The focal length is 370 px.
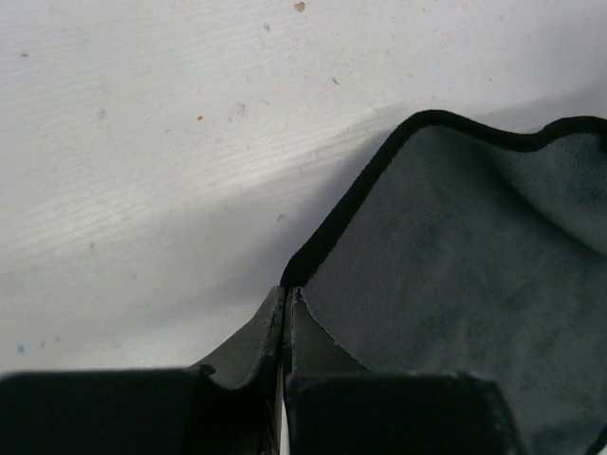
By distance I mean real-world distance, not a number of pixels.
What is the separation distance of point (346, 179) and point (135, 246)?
0.130 m

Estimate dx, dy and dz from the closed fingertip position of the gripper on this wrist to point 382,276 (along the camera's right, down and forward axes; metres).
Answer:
(0.051, 0.003, 0.071)

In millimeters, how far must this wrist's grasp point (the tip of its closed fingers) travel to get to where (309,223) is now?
84

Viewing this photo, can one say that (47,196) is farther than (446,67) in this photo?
No

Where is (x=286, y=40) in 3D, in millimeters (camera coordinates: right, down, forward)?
(-13, -112, 216)

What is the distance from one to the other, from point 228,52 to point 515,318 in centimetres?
25.0

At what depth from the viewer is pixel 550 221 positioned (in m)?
0.246

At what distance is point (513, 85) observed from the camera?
24.9 centimetres

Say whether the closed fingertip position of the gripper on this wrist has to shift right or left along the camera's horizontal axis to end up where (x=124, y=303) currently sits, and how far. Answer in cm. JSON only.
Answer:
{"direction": "left", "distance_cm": 9.6}

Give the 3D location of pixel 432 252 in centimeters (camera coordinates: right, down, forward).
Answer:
(7.7, 1.4, 23.0)

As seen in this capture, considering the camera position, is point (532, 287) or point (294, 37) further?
point (532, 287)

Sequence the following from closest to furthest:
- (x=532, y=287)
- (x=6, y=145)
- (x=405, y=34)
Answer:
1. (x=6, y=145)
2. (x=405, y=34)
3. (x=532, y=287)

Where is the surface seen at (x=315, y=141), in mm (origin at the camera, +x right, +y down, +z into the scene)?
(3, -54, 224)

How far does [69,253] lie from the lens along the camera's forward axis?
0.657 feet

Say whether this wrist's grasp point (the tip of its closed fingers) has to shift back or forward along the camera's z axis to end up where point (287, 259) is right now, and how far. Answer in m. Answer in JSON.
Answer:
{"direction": "forward", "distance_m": 0.078}

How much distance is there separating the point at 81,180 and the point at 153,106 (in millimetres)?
56

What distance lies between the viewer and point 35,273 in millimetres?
197

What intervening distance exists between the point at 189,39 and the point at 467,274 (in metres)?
0.219

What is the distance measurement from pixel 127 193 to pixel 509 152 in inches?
8.93

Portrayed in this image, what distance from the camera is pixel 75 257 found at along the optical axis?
0.659 feet

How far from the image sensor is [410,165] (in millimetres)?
224

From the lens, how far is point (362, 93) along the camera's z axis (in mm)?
227

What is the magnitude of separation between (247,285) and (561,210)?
21.0 cm

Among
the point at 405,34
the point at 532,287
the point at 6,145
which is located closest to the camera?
the point at 6,145

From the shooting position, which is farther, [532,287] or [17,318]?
[532,287]

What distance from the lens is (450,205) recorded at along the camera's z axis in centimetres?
23.2

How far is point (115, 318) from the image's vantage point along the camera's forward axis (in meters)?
0.207
